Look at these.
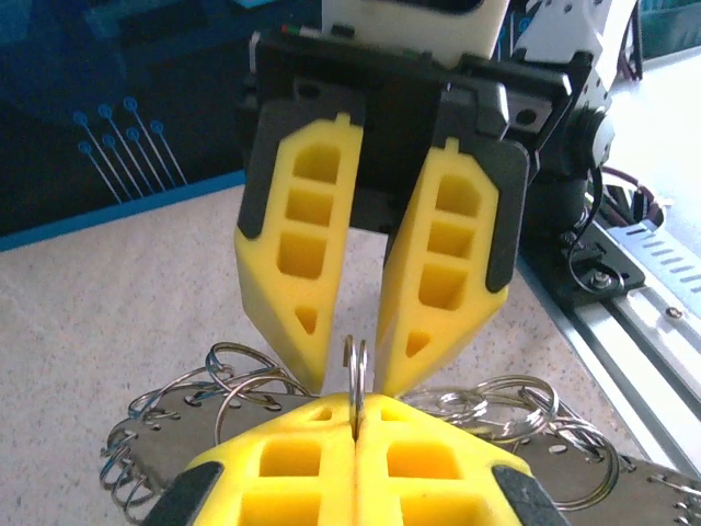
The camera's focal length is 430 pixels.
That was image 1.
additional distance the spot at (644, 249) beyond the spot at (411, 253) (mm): 257
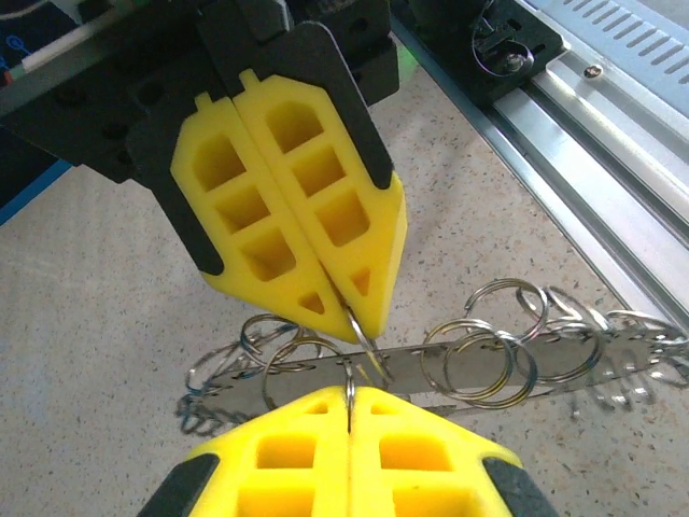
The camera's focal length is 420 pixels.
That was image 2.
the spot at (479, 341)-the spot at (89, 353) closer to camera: spot at (479, 341)
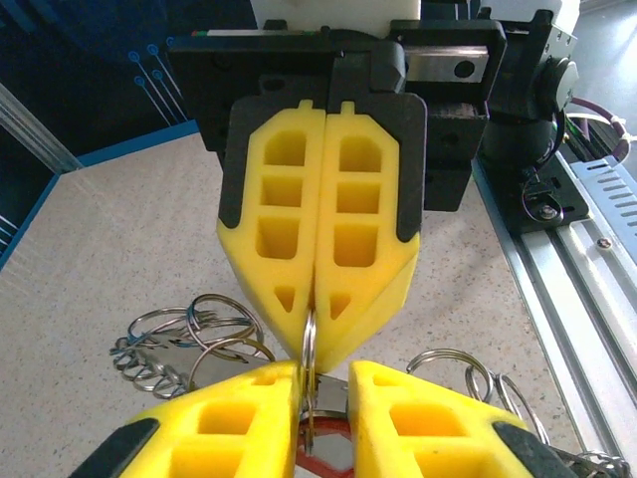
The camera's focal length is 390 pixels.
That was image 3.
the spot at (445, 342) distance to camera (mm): 320
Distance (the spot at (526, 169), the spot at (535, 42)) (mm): 133
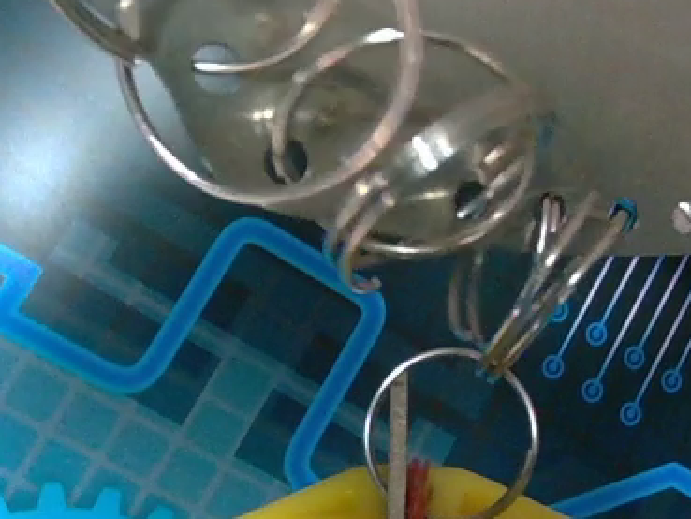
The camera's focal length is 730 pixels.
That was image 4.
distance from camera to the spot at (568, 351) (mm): 543
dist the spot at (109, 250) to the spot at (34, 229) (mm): 49
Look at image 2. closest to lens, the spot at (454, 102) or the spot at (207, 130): spot at (207, 130)
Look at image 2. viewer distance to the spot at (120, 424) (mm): 349
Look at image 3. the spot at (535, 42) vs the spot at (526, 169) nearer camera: spot at (535, 42)
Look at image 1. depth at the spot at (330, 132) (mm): 105
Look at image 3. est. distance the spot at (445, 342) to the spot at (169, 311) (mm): 295
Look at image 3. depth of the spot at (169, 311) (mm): 433
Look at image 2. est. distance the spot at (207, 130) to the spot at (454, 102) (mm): 270
